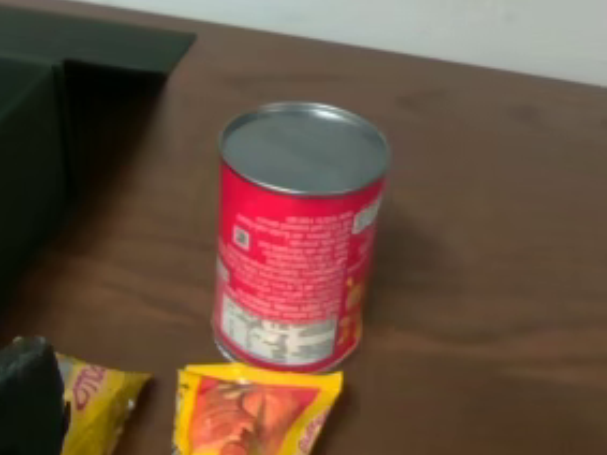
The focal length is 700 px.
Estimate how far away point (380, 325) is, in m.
0.34
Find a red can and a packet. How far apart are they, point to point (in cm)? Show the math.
Red can: pixel (301, 149), depth ≈ 27.7 cm
Packet: pixel (249, 408), depth ≈ 24.7 cm
Offset across the image ≈ 9.3 cm
Depth offset = 27.7 − 24.7 = 3.0 cm
Distance = √(offset across the image² + depth offset²) = √(9.3² + 3.0²) = 9.8 cm
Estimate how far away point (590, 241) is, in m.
0.42
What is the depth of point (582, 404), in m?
0.32
